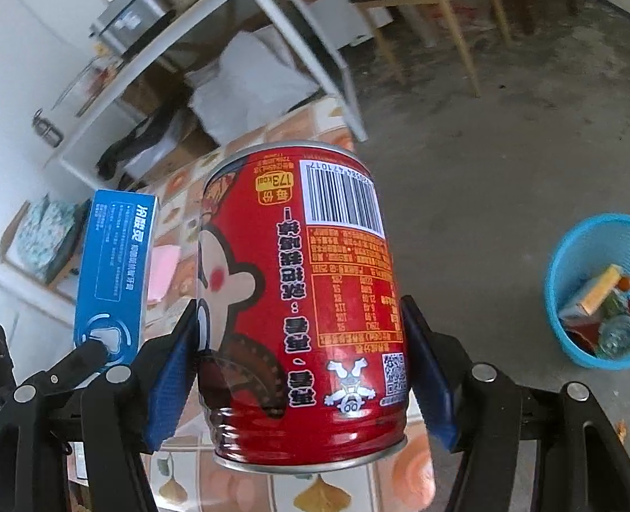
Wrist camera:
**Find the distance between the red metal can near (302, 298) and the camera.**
About 0.080 meters.

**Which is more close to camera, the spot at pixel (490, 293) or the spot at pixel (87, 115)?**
The spot at pixel (490, 293).

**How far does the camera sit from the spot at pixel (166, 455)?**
About 0.333 meters.

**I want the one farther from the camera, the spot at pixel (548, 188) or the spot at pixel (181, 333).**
The spot at pixel (548, 188).

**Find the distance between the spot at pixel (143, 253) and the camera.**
About 0.195 meters.

